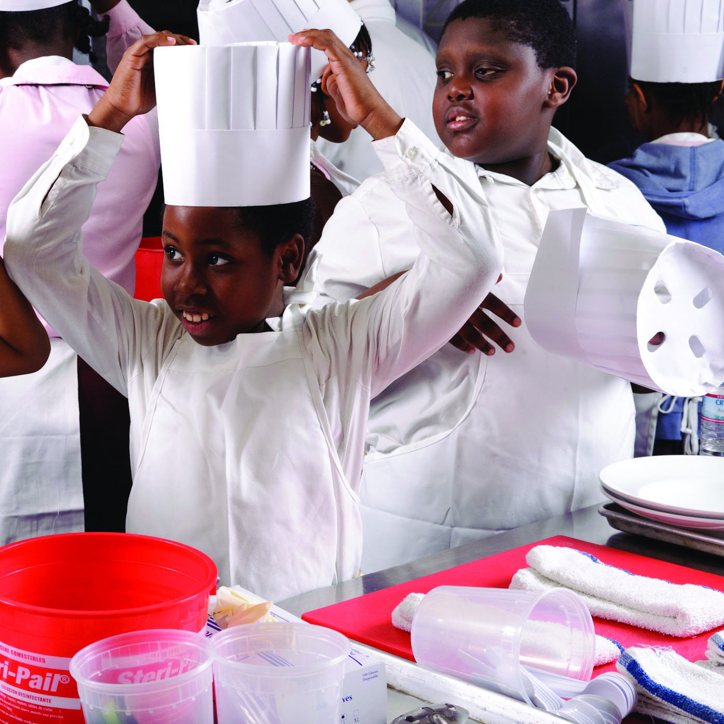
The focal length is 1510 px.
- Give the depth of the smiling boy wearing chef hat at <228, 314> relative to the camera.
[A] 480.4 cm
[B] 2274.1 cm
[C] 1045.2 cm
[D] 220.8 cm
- D
